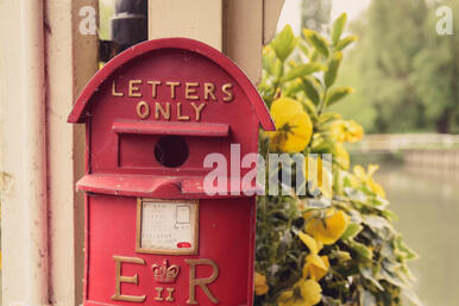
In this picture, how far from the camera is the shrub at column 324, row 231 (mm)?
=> 985
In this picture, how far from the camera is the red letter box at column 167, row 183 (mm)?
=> 781
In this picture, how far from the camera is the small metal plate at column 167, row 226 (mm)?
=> 800
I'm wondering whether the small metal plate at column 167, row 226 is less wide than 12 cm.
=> yes
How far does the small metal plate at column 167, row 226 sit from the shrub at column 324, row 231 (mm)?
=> 244
